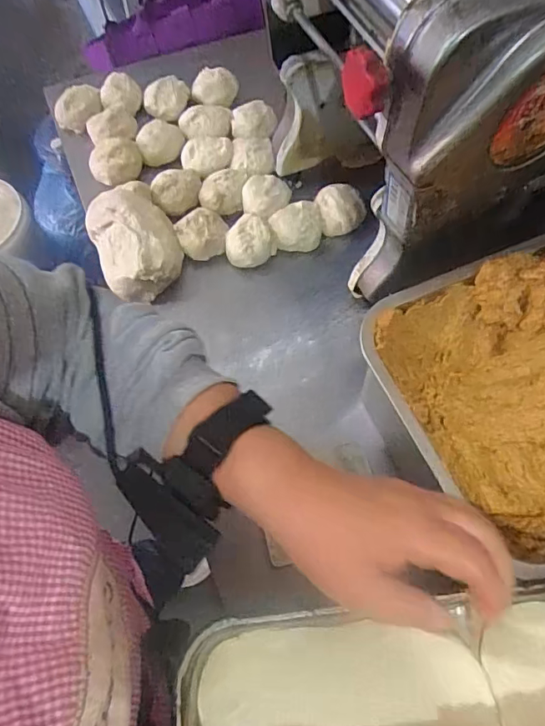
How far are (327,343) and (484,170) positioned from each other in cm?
27.1

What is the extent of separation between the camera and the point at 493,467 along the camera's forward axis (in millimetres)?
449

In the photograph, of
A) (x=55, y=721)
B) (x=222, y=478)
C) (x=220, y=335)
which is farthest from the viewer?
(x=220, y=335)

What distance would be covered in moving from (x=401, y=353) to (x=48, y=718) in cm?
38.4

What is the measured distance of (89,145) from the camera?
2.412ft

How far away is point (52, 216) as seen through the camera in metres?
1.239

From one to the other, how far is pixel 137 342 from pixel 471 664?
0.976 ft

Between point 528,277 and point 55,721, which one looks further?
point 528,277

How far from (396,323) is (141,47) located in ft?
2.704

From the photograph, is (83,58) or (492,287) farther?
(83,58)

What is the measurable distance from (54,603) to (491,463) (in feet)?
1.213

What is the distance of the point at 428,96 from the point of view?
35.6 centimetres

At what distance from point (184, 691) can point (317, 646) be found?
0.089m

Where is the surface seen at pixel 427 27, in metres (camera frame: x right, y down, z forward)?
(0.104, -0.225, 0.330)

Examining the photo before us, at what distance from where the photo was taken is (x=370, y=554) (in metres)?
0.259

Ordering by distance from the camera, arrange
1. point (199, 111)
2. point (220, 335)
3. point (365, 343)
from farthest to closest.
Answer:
point (199, 111)
point (220, 335)
point (365, 343)

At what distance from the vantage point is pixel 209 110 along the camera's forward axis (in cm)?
74.6

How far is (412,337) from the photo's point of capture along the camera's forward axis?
485 mm

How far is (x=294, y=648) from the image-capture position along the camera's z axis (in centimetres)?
33.0

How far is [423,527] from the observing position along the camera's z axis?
0.257 metres

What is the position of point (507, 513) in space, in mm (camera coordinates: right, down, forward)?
(193, 124, 409)

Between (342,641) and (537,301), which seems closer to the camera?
(342,641)

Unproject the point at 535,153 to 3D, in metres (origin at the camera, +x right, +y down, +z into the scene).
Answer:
(0.230, -0.183, 0.431)
